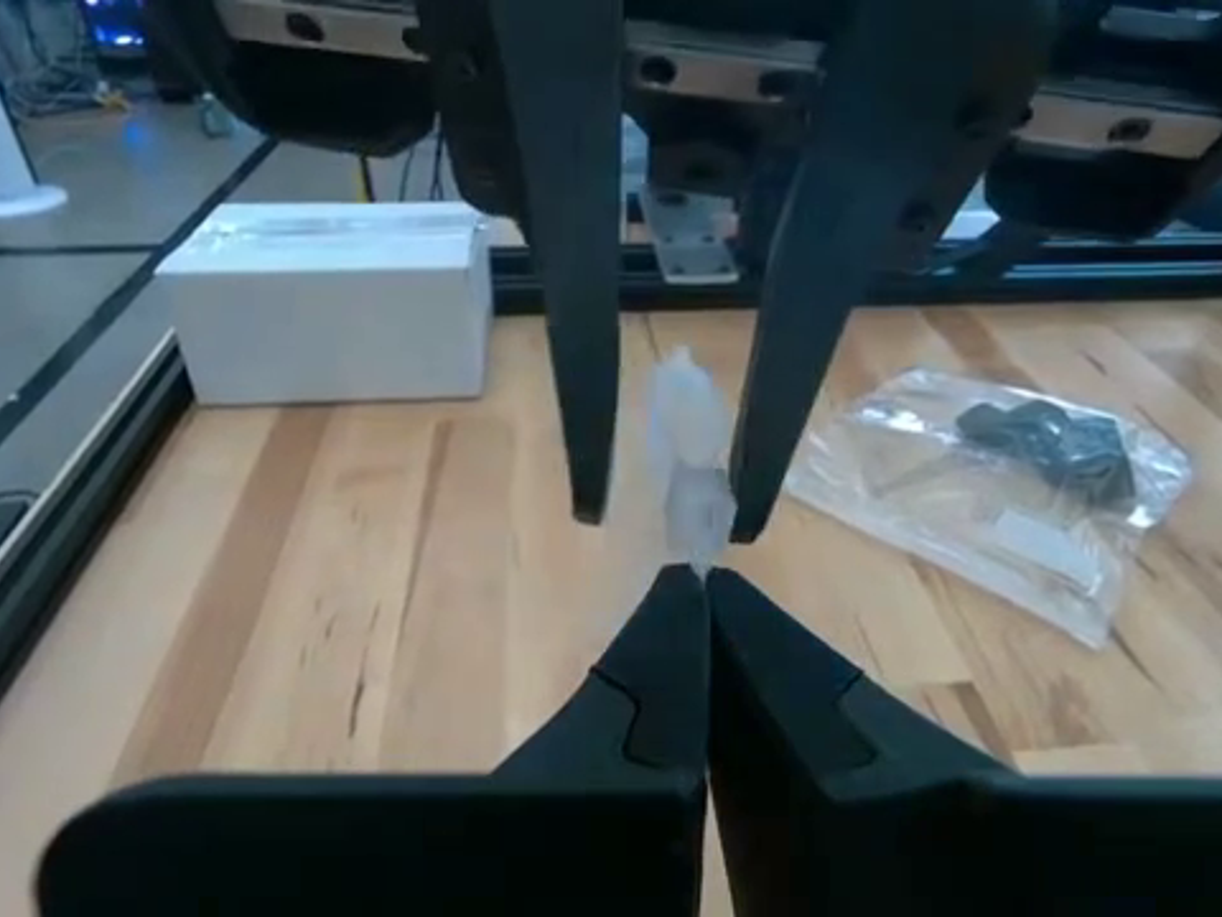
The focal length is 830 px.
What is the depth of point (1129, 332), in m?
0.545
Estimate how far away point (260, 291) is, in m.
0.414
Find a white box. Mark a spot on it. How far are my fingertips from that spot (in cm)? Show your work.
Where the fingertips would meet: pixel (709, 610), depth ≈ 11.0 cm
White box: pixel (334, 304), depth ≈ 42.3 cm
Ahead = object depth − fingertip depth = 42.3 − 11.0 = 31.3 cm
Right of the fingertips ≈ -16.3 cm
Down from the fingertips ≈ -10.2 cm
Distance = √(ahead² + right² + down²) = √(31.3² + (-16.3)² + (-10.2)²) = 36.7 cm
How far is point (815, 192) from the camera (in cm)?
12.3
